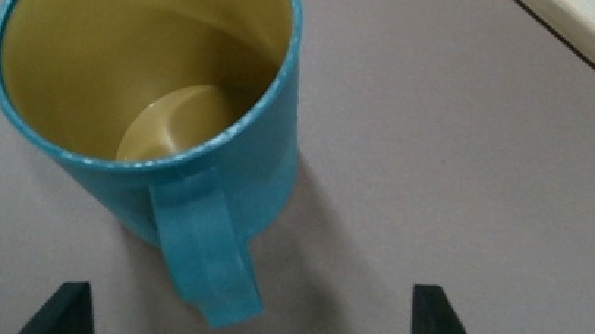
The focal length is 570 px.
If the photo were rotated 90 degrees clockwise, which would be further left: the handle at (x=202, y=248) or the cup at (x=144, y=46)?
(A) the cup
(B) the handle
(B) the handle
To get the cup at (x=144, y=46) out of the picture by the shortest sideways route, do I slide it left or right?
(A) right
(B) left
(B) left
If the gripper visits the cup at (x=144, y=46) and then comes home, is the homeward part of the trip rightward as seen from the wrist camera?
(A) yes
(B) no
(A) yes
